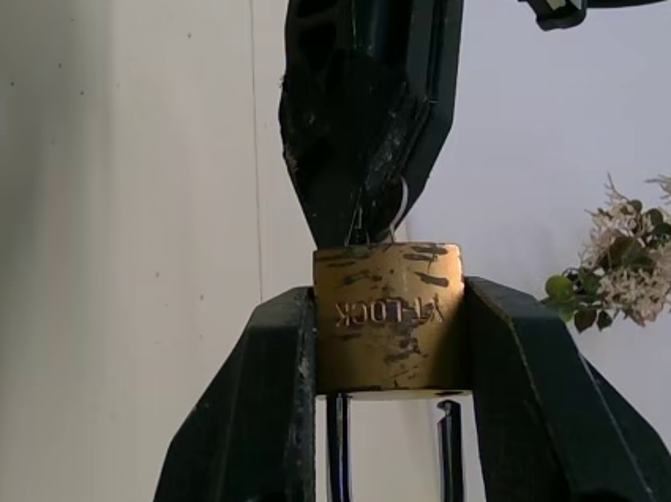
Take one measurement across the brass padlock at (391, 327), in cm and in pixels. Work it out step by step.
Physical size ≈ 2.3 cm
Opposite edges: (389, 243), (394, 396)
Size in pixels = sqrt((394 - 389)^2 + (396 - 243)^2) = 153 px
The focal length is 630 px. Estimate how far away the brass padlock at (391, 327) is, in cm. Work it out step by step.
Depth = focal length * physical size / size in pixels = 630 * 2.3 / 153 = 9.5 cm
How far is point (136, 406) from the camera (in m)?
0.223
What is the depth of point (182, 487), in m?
0.063
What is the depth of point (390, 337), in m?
0.092
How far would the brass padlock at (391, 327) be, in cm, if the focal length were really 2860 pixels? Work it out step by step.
Depth = focal length * physical size / size in pixels = 2860 * 2.3 / 153 = 43.0 cm
